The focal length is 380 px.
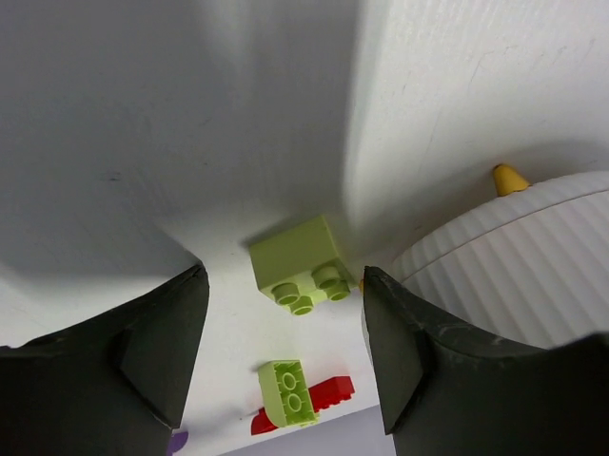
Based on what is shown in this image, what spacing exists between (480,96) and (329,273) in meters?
0.072

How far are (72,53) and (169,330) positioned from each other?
73 millimetres

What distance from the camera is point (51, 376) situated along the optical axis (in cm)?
5.6

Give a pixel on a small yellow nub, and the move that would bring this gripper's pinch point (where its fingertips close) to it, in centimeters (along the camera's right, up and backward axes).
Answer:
(507,178), offset (8.5, 3.7, 1.0)

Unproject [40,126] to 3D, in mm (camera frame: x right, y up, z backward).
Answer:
(-57, 23, -82)

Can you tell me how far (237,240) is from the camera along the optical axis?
139mm

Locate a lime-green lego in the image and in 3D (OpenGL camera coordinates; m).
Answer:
(300, 261), at (0.001, -0.010, -0.130)

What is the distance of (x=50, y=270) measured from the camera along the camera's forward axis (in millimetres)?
124

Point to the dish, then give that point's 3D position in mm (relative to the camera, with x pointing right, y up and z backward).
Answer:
(504, 256), at (70, -9, -125)

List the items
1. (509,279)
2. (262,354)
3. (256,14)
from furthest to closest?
(262,354) → (509,279) → (256,14)

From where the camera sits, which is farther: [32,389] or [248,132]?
[248,132]

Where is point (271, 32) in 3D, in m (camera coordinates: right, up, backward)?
(-0.005, 0.042, -0.078)

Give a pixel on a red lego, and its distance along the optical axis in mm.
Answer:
(329, 390), 411 mm

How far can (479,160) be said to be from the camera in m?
0.137

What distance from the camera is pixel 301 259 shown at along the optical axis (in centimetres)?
13.0

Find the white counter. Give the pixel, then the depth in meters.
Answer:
(238, 332), 0.219 meters

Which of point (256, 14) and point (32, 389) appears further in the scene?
point (256, 14)

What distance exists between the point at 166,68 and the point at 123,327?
0.189ft

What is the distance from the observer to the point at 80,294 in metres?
0.141

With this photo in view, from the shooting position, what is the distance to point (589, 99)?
12.5cm

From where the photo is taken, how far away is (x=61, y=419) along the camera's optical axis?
6.2cm
